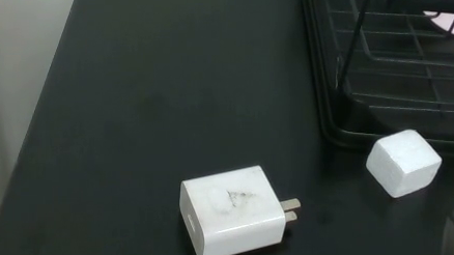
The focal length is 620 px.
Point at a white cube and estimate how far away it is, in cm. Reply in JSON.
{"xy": [403, 161], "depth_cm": 42.7}
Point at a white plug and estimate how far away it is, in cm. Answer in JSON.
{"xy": [233, 213], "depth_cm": 37.0}
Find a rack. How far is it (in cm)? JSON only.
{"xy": [392, 73], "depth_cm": 52.8}
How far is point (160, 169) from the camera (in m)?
0.43
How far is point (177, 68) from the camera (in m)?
0.52
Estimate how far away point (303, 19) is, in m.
0.60
